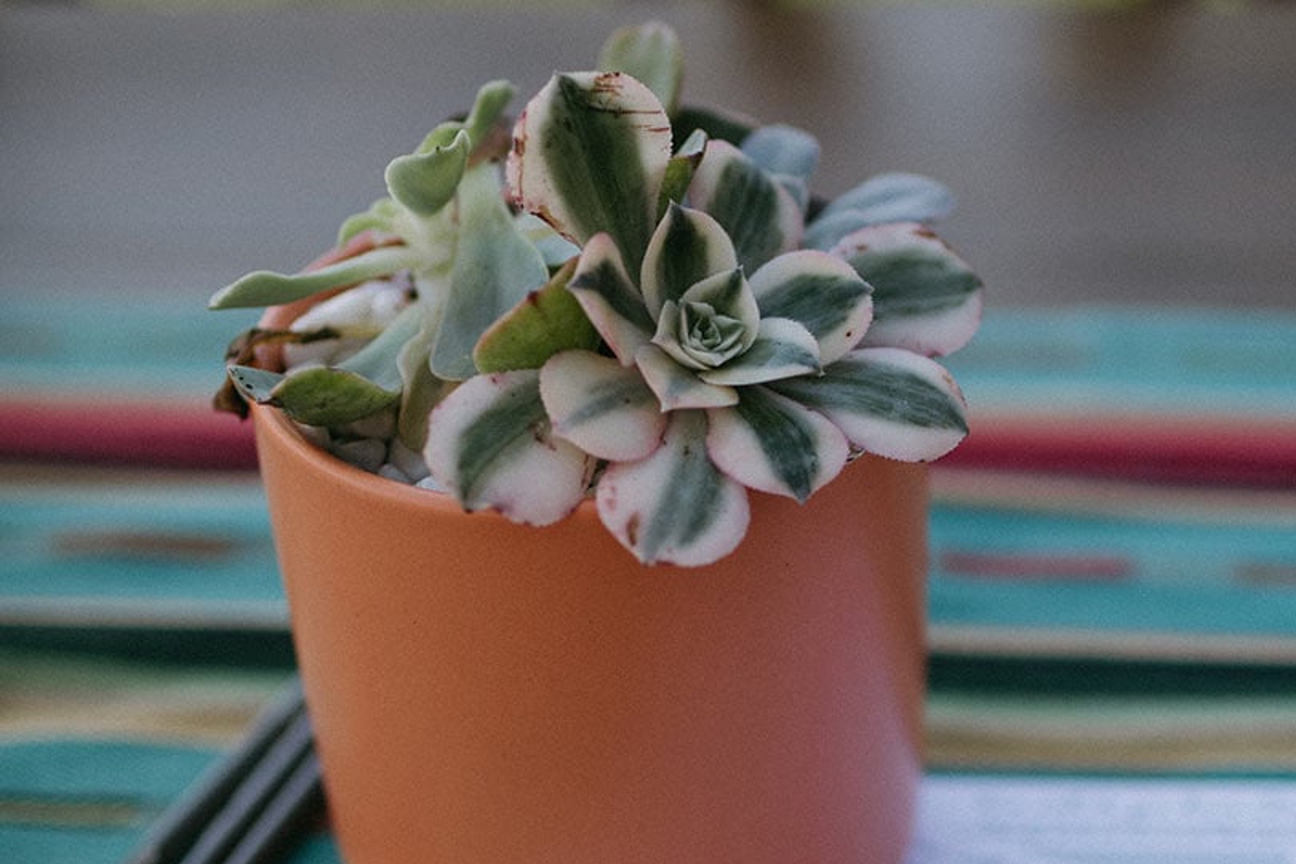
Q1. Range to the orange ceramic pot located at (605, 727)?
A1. approx. 16.5 inches

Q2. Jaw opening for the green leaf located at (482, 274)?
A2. approx. 0.6 inches

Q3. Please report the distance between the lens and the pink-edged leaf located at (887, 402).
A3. approx. 15.8 inches

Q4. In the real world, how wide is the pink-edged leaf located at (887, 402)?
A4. approx. 0.6 inches

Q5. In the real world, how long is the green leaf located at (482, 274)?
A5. approx. 1.4 inches

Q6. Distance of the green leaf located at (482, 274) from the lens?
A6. approx. 16.2 inches

